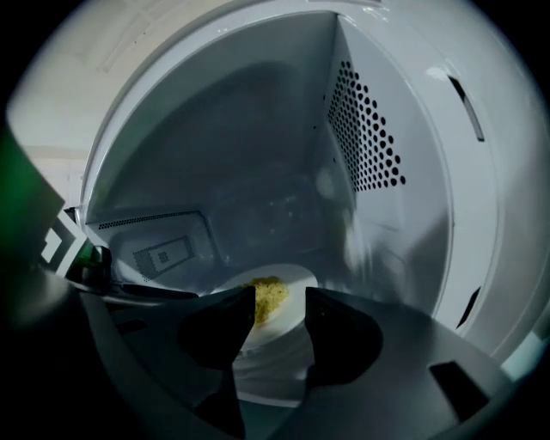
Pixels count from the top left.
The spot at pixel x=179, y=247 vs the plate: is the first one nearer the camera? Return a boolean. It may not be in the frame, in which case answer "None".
false
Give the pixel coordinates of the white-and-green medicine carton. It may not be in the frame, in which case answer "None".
None
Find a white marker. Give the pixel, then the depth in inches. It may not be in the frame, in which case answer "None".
None
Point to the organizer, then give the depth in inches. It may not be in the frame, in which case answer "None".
None
